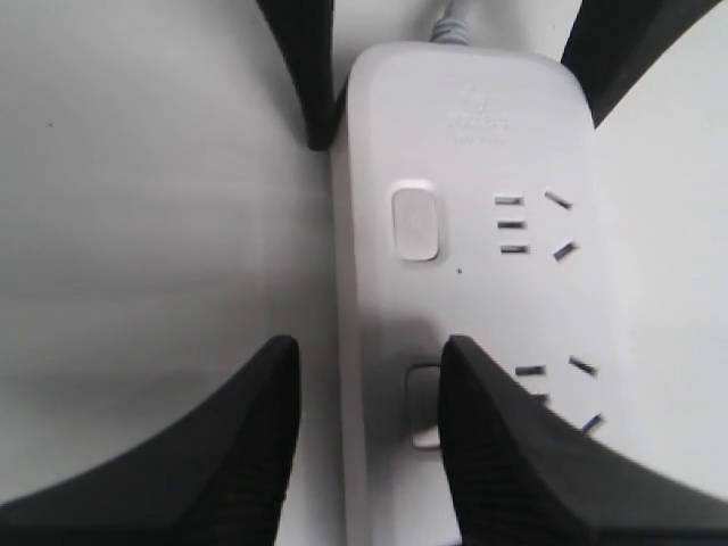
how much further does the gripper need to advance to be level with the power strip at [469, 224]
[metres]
0.030 metres

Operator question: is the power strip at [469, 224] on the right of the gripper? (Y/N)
Y

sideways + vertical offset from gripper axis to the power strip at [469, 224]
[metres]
right 0.025 metres, up 0.031 metres

